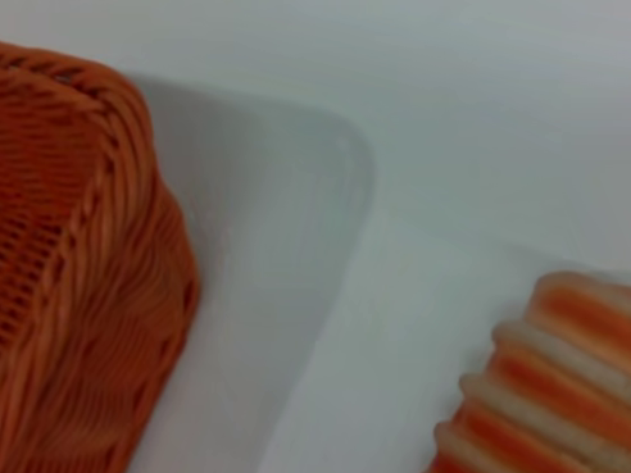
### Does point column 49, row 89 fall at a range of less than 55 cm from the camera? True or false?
True.

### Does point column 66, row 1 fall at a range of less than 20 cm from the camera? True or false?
False.

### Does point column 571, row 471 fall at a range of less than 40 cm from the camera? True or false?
True.

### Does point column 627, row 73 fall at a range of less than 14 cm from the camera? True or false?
False.

